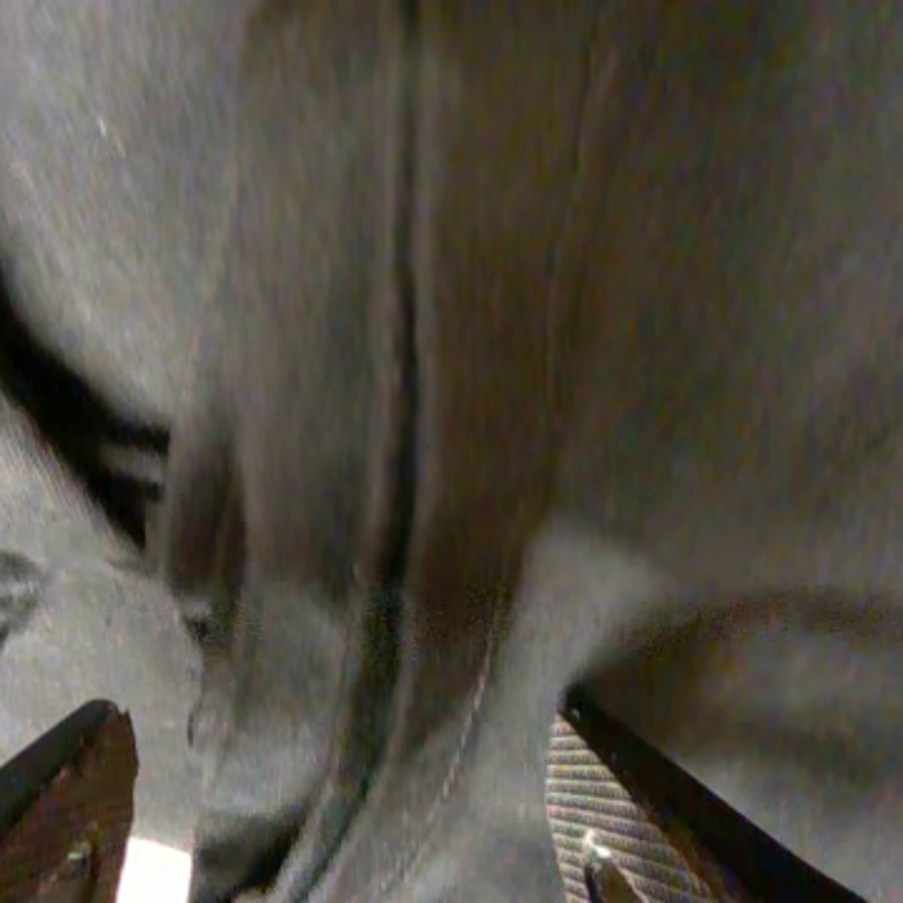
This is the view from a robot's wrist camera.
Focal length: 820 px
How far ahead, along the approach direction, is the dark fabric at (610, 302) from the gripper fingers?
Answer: 6 mm.
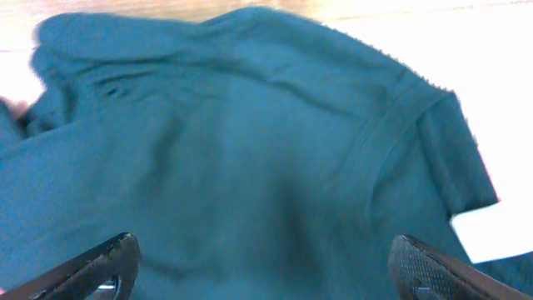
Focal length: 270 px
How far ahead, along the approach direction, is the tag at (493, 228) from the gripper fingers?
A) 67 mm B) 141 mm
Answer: A)
